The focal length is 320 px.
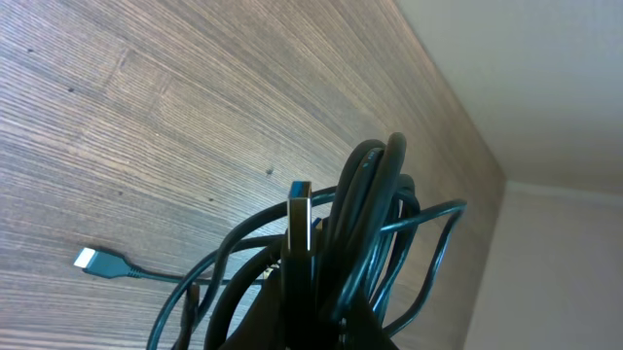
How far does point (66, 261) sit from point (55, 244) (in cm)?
1.5

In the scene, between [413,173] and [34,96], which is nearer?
[34,96]

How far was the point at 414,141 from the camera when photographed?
551 millimetres

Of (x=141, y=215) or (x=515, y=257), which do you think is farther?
(x=515, y=257)

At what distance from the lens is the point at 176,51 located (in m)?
0.275

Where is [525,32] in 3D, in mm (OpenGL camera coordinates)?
(304, 205, -446)

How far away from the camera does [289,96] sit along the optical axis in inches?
14.23

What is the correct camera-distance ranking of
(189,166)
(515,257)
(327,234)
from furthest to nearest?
1. (515,257)
2. (189,166)
3. (327,234)

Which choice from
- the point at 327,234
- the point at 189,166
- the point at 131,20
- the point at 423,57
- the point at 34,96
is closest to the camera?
the point at 327,234

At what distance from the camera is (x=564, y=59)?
0.464m

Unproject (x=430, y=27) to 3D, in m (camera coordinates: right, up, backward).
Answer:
(0.189, 0.237, -0.500)

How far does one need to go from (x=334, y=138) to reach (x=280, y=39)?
0.139 m

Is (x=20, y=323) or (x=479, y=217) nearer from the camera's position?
(x=20, y=323)

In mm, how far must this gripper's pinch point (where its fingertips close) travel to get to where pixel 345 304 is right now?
23

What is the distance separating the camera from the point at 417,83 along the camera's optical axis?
53.8 cm

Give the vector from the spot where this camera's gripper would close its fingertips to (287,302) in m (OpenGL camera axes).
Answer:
(-0.005, 0.004, 0.022)

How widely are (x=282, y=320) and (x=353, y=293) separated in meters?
0.018

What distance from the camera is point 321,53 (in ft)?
1.271

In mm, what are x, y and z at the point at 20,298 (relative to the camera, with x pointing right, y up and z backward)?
(-207, -88, -223)

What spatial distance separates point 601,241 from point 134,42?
38.96 inches

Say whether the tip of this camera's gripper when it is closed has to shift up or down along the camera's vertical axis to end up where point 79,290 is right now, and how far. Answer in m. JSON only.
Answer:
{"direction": "down", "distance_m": 0.056}

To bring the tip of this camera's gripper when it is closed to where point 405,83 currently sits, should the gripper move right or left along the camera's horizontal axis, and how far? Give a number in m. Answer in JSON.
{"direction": "right", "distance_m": 0.153}

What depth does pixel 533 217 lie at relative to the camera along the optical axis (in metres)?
0.840

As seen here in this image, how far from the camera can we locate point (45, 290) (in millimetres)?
231

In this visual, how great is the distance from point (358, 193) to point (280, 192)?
28.5 cm

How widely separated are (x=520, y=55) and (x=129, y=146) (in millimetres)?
552

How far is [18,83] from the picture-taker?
210 mm
